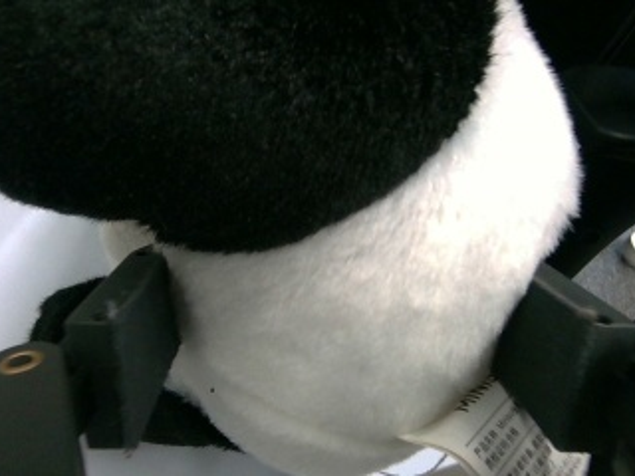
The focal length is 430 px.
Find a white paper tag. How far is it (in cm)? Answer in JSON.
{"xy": [487, 433], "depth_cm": 7.9}
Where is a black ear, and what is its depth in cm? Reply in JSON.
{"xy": [221, 121], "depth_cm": 6.1}
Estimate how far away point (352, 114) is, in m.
0.064
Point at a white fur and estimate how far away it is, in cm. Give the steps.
Location: (342, 324)
Edge pixels: (205, 410), (572, 142)
Size in pixels = sqrt((572 - 205)**2 + (410 - 142)**2) = 454 px
True size ~ 9.6 cm
Distance from the camera = focal length * true size / size in pixels = 430 * 9.6 / 454 = 9.1 cm
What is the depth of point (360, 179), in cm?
6.8
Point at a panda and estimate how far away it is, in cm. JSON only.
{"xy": [320, 143], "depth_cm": 6.5}
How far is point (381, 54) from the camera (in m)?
0.063
